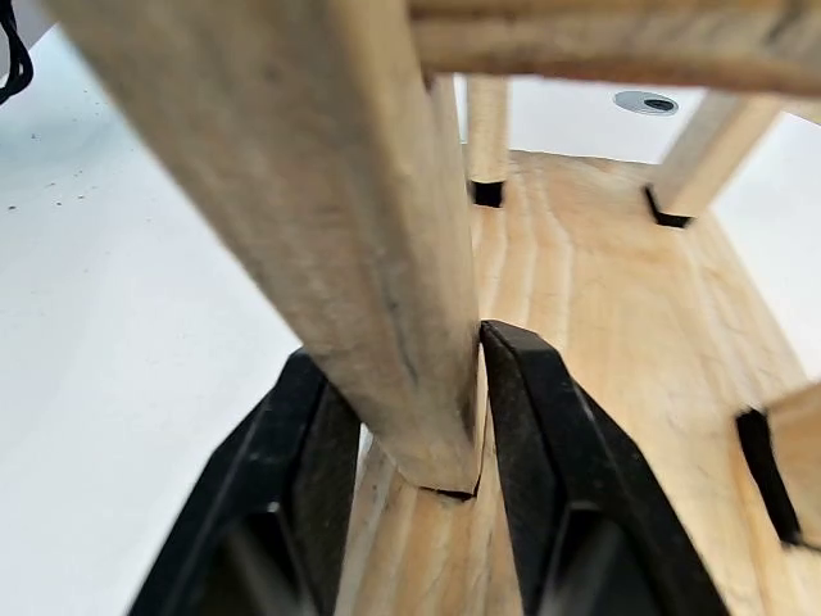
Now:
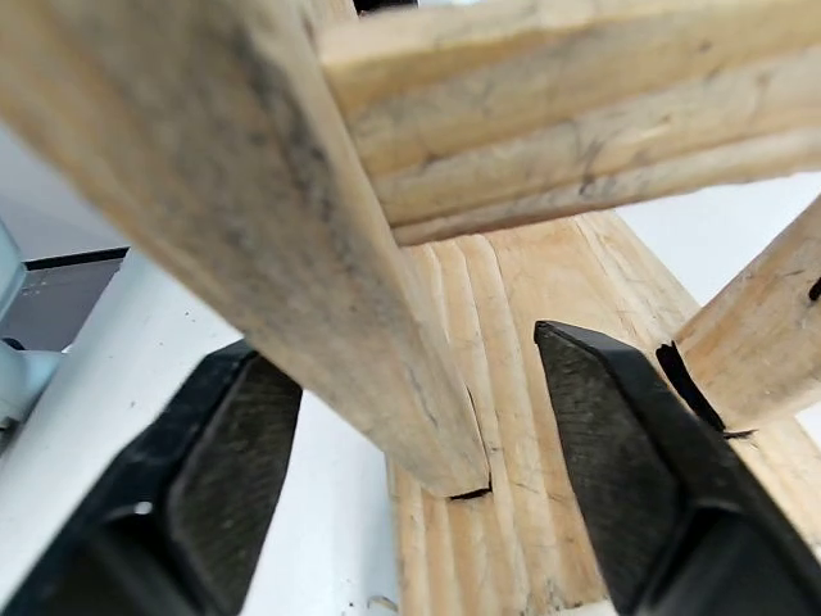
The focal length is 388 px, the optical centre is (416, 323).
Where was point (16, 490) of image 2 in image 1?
out of view
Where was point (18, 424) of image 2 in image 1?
out of view
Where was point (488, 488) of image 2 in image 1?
on the gripper
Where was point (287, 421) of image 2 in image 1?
on the gripper
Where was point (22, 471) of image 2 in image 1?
out of view
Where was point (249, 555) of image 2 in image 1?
on the gripper
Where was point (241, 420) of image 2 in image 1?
on the gripper
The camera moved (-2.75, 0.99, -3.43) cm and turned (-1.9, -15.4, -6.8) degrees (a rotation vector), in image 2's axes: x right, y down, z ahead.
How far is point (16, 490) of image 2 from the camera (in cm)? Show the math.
In image 1: out of view, so can't triangulate
Estimated depth ≈ 17.4 cm
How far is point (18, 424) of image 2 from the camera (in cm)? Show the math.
In image 1: out of view, so can't triangulate
Estimated depth ≈ 19.5 cm
